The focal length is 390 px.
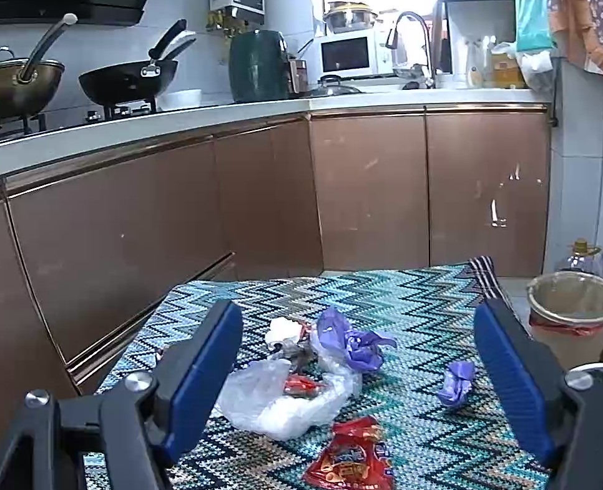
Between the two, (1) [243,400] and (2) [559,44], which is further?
(2) [559,44]

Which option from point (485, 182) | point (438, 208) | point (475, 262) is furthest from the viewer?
point (438, 208)

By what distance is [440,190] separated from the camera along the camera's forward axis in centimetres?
132.6

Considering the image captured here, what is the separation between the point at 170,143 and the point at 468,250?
1117 millimetres

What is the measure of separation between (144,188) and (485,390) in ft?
2.273

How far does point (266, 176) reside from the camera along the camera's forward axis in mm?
1180

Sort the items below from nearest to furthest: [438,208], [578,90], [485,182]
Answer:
[578,90]
[485,182]
[438,208]

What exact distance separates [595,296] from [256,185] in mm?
1058

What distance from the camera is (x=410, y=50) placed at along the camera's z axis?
1.643 meters

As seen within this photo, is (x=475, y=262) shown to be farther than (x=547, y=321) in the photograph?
No

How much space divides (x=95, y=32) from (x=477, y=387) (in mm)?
1476

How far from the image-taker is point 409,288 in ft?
2.082

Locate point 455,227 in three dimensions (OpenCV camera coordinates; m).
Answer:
(0.574, -0.059, 1.355)

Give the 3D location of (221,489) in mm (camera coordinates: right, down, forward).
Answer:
(-85, 237, 311)

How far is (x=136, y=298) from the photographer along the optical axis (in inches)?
28.72

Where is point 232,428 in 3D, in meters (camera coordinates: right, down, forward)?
(-0.083, 0.207, 0.394)

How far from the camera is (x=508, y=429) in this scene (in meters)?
0.319

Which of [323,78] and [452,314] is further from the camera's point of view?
[323,78]

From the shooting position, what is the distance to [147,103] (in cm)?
109.9

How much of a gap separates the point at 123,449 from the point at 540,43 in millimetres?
1175

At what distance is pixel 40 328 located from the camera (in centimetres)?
52.0

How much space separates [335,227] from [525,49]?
0.986 meters

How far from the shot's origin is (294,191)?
136.3 centimetres
